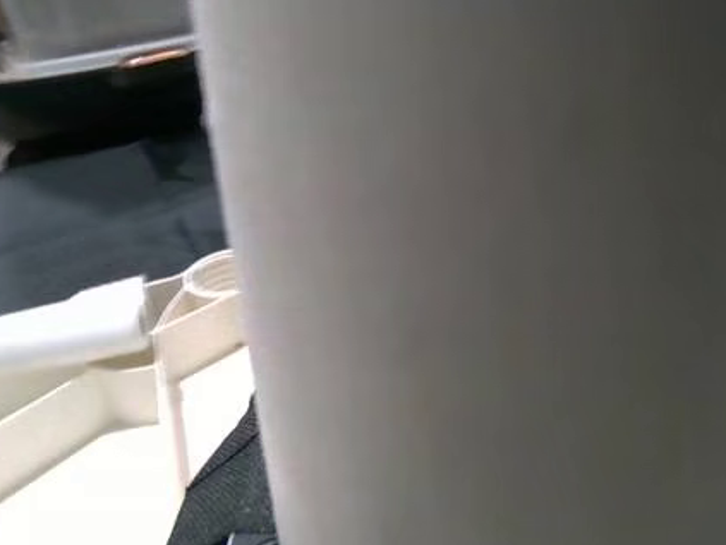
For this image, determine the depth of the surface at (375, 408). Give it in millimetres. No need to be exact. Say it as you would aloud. Fifty-five millimetres.
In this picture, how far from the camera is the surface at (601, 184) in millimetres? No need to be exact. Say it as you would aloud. Forty-two millimetres.
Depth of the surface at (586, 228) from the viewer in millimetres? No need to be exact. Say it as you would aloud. Forty-three millimetres.
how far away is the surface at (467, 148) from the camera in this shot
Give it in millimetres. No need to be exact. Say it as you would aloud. Forty-three millimetres.
